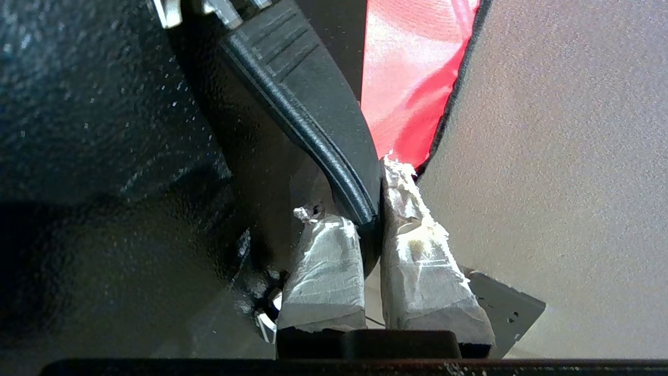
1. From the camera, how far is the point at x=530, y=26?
The camera is 24.4 cm from the point at x=530, y=26.
